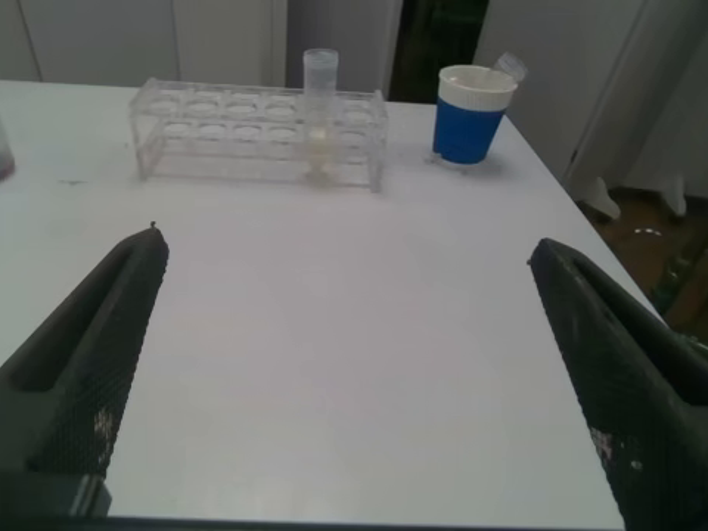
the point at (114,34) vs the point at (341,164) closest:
The point at (341,164).
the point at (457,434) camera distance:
28.4cm.
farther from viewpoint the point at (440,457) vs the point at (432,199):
The point at (432,199).
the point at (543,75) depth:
149.5cm.
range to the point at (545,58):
146.3cm.
